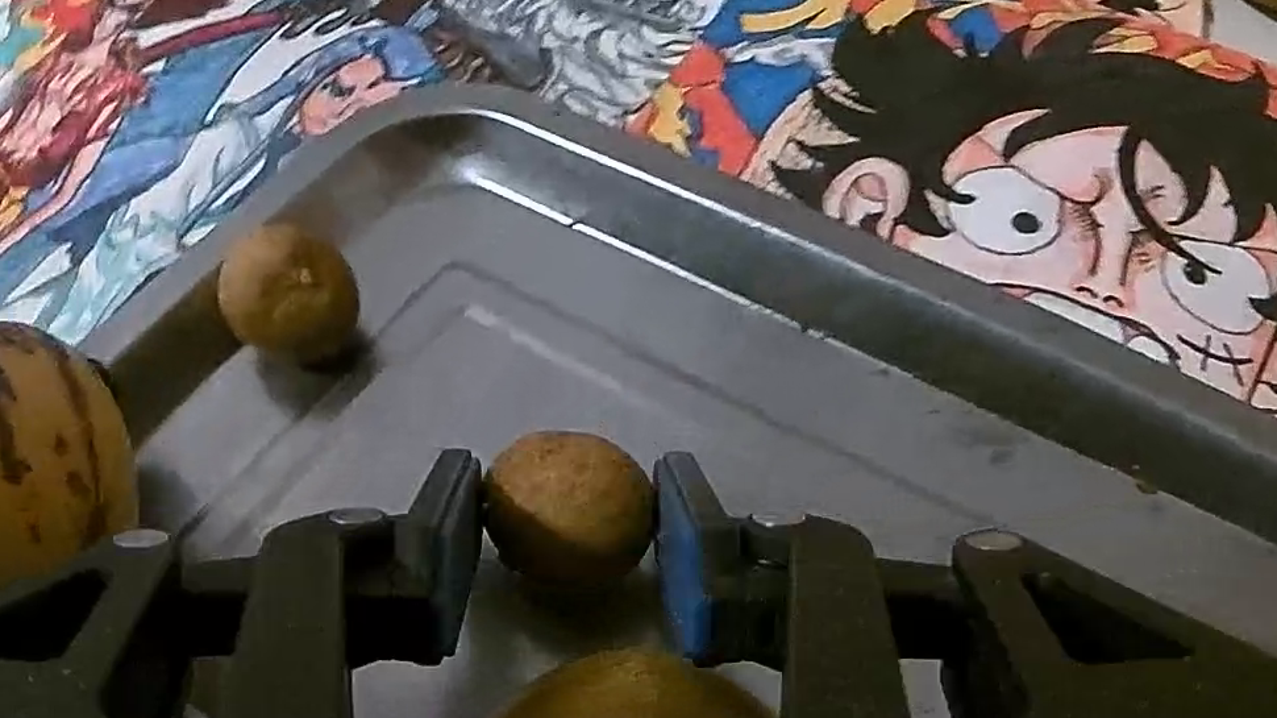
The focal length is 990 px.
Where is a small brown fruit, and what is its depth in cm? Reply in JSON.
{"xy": [566, 509], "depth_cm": 13.4}
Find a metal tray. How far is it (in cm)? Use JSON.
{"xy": [1015, 387], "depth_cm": 18.3}
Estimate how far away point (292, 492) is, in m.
0.185
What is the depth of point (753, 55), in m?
0.263
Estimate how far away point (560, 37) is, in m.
0.275
